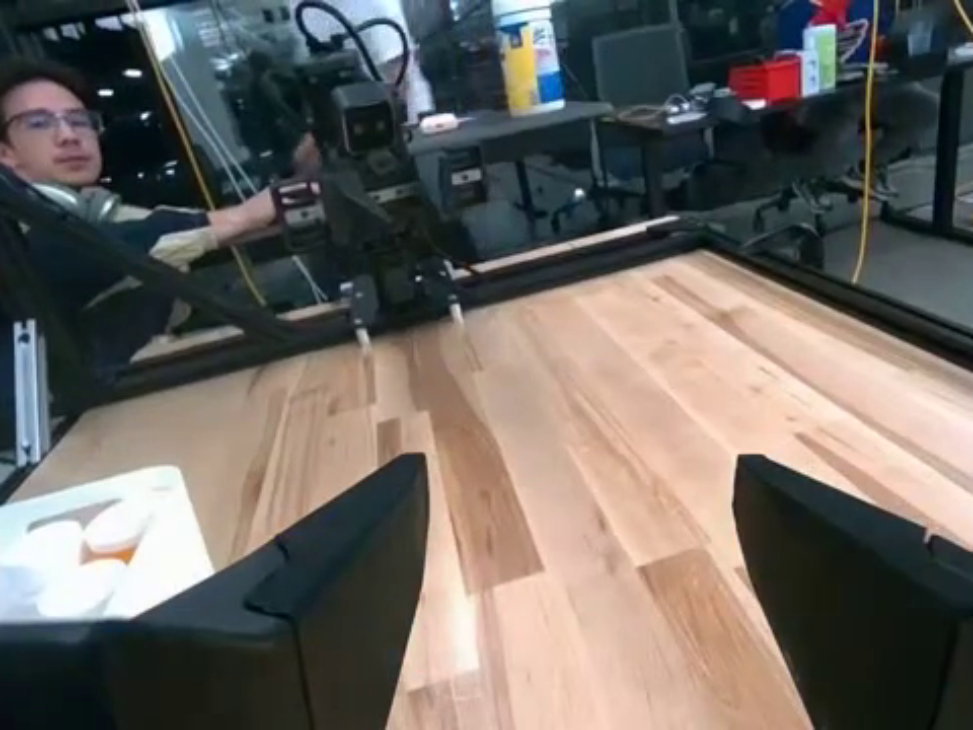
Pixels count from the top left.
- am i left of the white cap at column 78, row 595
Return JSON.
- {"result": false}
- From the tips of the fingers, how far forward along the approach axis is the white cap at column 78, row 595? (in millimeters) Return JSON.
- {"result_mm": 137}
